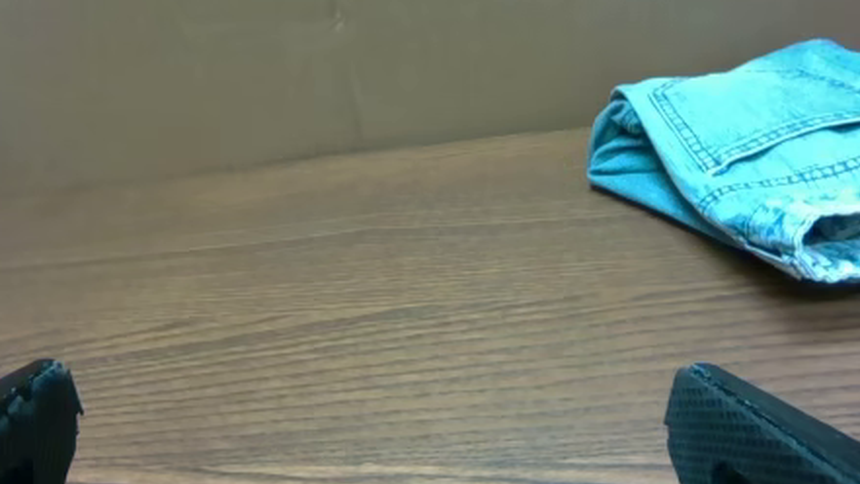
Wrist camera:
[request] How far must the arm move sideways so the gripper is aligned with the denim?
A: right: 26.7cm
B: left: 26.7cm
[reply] A: right: 26.7cm
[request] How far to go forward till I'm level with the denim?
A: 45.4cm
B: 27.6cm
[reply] B: 27.6cm
